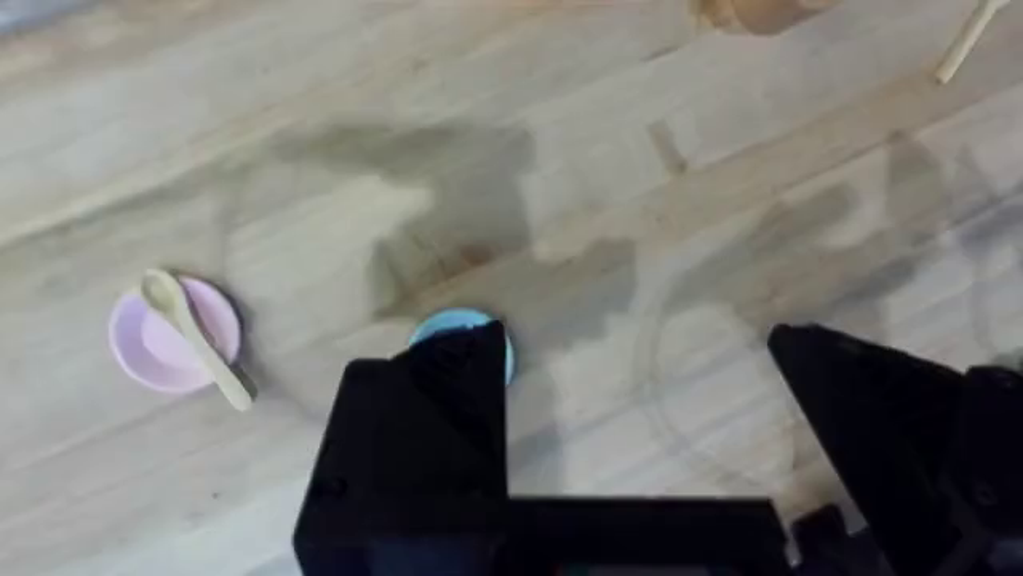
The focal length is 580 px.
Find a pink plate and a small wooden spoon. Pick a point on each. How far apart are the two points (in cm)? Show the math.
Pink plate: pixel (154, 354), depth ≈ 39.5 cm
Small wooden spoon: pixel (165, 295), depth ≈ 38.8 cm
Gap in the image plane ≈ 4.2 cm
Depth gap = 39.5 − 38.8 = 0.7 cm
Straight-line distance = √(gap in the image plane² + depth gap²) = √(4.2² + 0.7²) = 4.3 cm
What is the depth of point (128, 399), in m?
0.400
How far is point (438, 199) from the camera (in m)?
0.418
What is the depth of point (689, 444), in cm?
47.7
